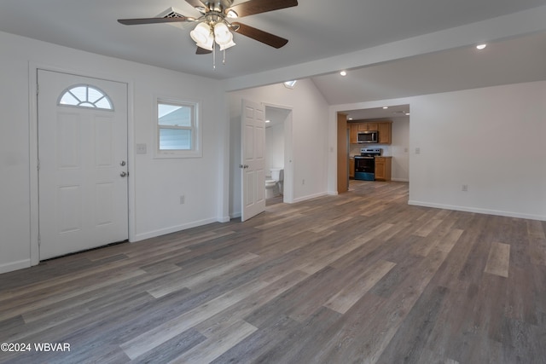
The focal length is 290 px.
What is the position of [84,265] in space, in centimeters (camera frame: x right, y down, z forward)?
(-196, 87, 302)

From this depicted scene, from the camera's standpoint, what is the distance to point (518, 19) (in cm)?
235

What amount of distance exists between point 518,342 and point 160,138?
4169mm

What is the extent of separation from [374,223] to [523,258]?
1.87 m

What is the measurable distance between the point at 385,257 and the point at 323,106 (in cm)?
491

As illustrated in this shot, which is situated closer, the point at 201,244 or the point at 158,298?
the point at 158,298

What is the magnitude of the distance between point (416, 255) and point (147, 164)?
352cm

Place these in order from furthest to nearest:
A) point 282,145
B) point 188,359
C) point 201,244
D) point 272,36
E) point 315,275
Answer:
point 282,145 → point 201,244 → point 315,275 → point 272,36 → point 188,359

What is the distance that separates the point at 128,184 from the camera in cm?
375

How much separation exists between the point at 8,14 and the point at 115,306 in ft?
8.26

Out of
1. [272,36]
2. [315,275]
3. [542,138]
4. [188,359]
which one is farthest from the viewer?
[542,138]

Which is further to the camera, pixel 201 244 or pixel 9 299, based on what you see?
pixel 201 244

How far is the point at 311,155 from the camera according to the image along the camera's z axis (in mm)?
6988

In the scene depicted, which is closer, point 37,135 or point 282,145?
point 37,135

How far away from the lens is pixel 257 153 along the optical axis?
17.3 feet

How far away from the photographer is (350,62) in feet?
10.8

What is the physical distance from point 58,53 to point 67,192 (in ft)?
4.90

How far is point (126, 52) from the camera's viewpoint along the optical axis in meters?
3.30

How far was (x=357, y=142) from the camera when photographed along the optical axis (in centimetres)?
1109

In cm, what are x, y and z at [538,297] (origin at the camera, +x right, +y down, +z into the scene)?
(214, 94, 235)

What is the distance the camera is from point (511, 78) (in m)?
4.84

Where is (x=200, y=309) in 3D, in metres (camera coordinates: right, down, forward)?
(-0.55, 0.96, 2.20)

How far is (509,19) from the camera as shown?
7.83ft
